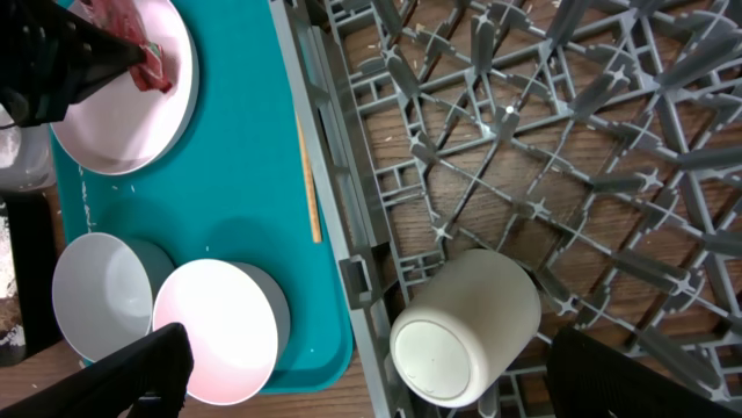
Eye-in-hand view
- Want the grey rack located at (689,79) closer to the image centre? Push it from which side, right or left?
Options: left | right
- right
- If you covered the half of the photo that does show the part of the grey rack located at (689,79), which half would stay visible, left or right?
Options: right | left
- left
